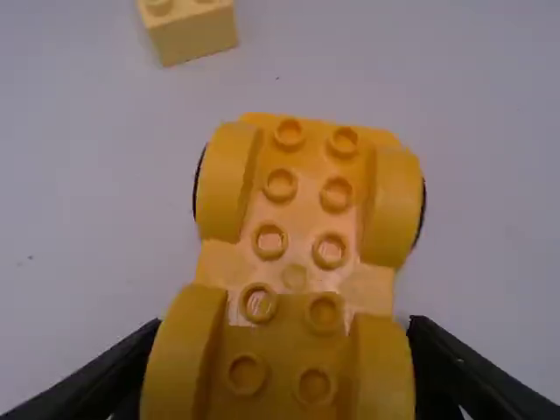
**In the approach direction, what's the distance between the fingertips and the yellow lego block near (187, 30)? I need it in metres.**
About 0.071 metres, forward only.

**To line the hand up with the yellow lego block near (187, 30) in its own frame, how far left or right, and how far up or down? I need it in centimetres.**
You'd move 3.7 centimetres left and 7.8 centimetres up.

